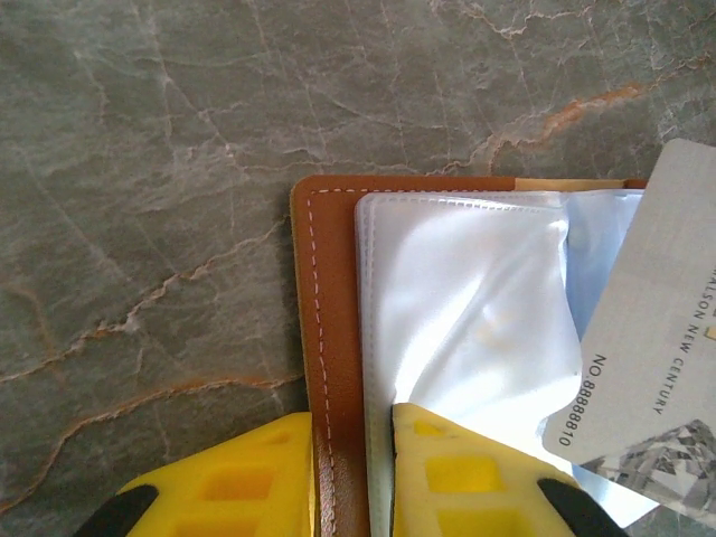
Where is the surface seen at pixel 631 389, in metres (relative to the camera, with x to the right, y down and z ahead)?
(0.069, 0.030, 0.107)

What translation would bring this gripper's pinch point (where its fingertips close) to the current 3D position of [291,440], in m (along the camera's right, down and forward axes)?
(-0.012, -0.005, -0.016)

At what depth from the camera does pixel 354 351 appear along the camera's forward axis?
9.2cm

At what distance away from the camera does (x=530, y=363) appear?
0.349ft

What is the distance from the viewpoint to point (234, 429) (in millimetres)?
89

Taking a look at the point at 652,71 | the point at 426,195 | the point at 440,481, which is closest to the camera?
the point at 440,481

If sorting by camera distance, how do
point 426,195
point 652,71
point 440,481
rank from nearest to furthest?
point 440,481, point 426,195, point 652,71

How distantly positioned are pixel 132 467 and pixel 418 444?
0.053 meters

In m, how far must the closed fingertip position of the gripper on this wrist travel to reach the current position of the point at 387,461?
0.009

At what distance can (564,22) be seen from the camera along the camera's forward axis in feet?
0.450

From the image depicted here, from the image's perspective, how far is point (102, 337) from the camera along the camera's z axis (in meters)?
0.079

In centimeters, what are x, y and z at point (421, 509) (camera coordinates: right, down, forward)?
(0.9, 3.1, 5.7)

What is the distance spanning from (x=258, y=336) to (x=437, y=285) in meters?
0.040

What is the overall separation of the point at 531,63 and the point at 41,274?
5.34 inches

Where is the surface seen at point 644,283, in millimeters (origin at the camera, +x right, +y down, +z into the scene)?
(72, 3, 108)

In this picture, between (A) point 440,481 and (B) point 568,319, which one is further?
(B) point 568,319

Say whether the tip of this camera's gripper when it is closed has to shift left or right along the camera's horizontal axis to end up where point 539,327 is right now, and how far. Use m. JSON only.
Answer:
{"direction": "right", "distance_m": 0.045}

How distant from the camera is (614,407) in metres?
0.108

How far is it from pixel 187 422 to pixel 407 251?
5.6cm

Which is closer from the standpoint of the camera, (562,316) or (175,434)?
(175,434)

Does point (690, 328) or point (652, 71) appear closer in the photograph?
point (690, 328)

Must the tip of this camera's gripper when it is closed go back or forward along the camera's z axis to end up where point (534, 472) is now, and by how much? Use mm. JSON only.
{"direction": "back", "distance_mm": 30}

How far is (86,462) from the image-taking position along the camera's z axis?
0.254 feet

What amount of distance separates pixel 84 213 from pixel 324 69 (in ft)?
0.194

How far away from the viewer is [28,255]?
0.245ft

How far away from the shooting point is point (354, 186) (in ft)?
0.315
